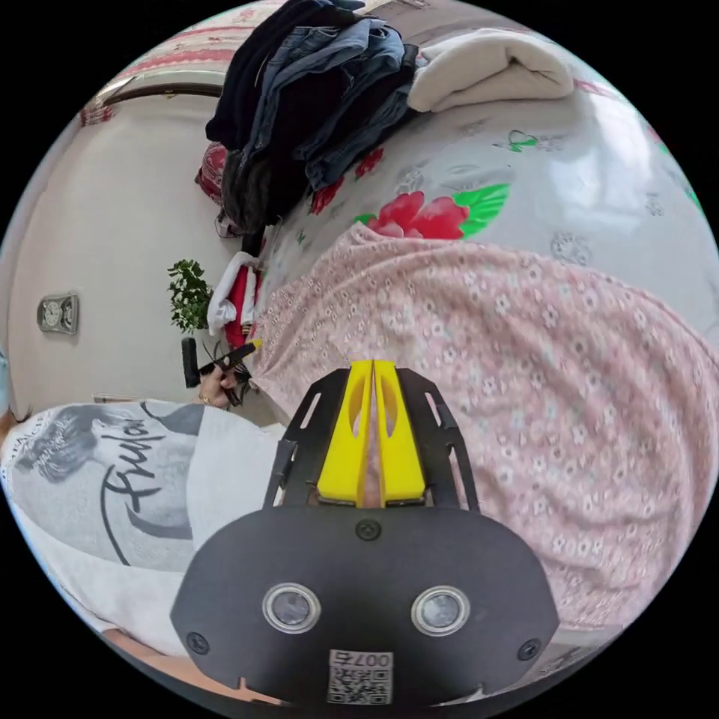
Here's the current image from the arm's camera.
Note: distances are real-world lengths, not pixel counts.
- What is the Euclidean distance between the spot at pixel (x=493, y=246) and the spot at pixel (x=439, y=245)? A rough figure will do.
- Roughly 2 inches in a straight line.
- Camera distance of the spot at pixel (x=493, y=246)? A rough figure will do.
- 5 inches.
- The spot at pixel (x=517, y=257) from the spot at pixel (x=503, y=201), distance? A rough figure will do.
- About 2 inches.
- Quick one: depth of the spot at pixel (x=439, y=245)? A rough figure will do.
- Roughly 6 inches.
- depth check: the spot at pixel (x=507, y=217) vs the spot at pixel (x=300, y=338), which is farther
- Looks like the spot at pixel (x=300, y=338).
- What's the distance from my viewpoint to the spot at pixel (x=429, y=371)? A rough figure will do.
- Around 6 inches.
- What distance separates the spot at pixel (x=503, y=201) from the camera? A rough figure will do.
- Somewhere near 5 inches.
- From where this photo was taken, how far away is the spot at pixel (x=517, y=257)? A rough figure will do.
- 4 inches, roughly.
